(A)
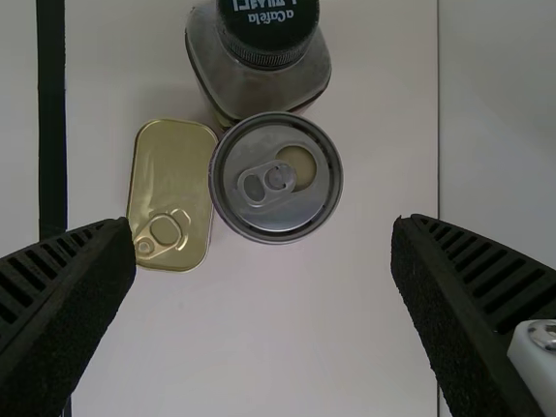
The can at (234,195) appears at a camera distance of 16 cm.
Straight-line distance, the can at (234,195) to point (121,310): 19 cm.
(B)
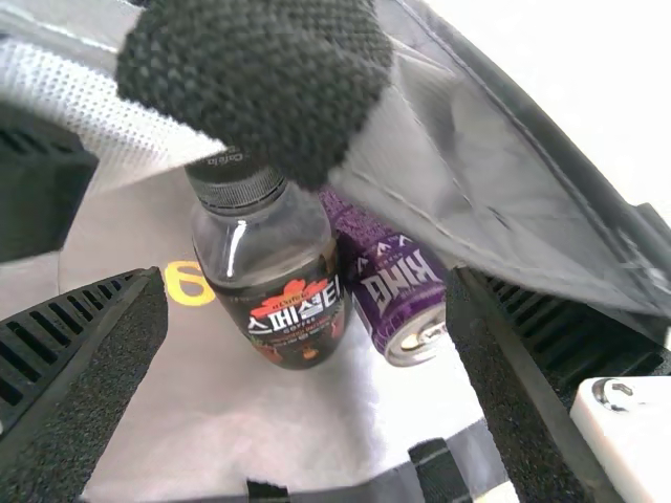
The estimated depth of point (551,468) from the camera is 6 cm.
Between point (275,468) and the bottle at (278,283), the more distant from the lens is point (275,468).
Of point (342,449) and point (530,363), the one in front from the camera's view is point (530,363).
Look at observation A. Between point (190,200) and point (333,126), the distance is 13 cm.
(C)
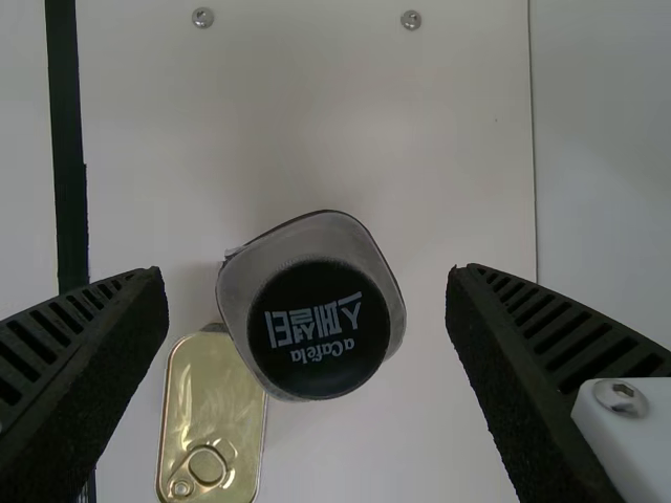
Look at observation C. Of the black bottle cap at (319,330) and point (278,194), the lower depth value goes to the black bottle cap at (319,330).
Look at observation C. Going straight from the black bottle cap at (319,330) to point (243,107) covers 21 cm.
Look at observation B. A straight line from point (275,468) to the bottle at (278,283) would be 13 cm long.
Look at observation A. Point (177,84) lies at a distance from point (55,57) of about 9 cm.
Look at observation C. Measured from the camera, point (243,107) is 27 cm away.
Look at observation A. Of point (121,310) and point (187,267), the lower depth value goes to point (187,267).
